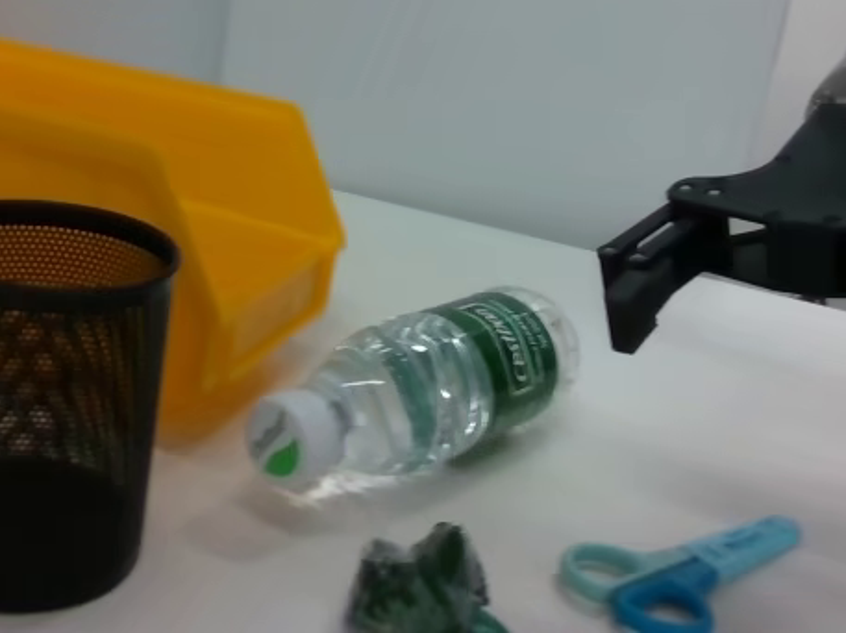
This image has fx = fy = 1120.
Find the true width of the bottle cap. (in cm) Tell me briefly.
3.2 cm, roughly.
